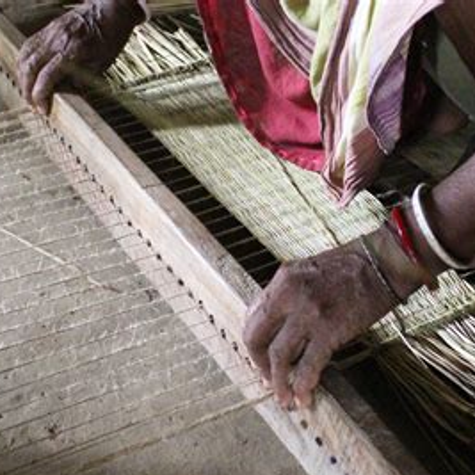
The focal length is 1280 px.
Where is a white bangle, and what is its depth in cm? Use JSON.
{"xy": [431, 235], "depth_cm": 94.6}
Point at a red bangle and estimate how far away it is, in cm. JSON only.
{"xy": [402, 232], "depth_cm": 95.4}
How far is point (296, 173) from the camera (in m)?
1.233
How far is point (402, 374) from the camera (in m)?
1.016
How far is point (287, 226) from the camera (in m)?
1.166
